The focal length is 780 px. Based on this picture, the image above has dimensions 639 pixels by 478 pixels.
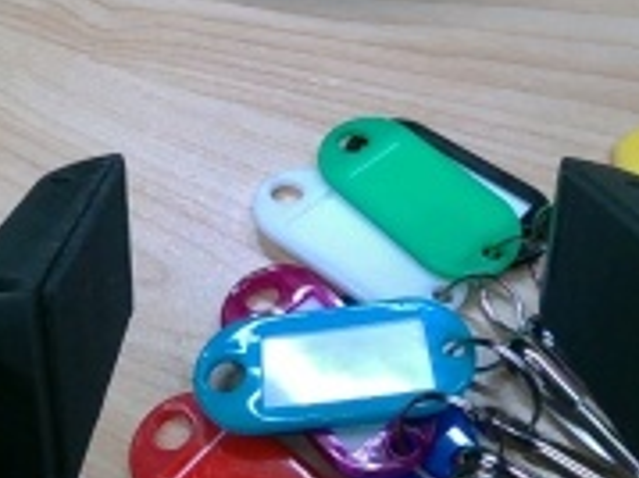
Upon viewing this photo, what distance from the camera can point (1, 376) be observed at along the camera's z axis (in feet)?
0.229

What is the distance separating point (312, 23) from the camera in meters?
0.195

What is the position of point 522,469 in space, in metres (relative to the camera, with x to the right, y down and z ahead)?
(0.031, 0.035, 0.123)

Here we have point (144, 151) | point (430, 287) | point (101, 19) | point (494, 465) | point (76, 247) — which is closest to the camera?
point (76, 247)

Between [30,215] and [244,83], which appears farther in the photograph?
[244,83]

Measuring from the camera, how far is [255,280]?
0.485 ft

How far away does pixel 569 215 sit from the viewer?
0.096 m

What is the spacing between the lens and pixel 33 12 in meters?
0.205

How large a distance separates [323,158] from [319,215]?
1.4 centimetres

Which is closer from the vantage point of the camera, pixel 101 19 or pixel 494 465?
pixel 494 465

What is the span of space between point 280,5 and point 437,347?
0.356 feet

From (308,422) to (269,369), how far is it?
0.012m

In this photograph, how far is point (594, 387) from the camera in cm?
9.3

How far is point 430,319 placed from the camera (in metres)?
0.136

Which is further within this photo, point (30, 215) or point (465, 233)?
point (465, 233)

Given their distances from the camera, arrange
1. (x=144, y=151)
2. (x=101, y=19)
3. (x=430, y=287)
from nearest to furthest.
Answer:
1. (x=430, y=287)
2. (x=144, y=151)
3. (x=101, y=19)

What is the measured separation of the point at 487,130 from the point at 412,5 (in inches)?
1.78

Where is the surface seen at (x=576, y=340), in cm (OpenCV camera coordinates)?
(3.1, 1.2, 9.6)

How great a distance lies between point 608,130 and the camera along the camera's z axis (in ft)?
0.560

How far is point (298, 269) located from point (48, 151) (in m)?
0.070

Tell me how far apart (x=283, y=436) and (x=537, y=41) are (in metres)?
0.114

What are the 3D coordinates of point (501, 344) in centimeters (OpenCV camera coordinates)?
(3.1, 1.8, 13.5)

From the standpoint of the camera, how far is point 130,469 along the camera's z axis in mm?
132
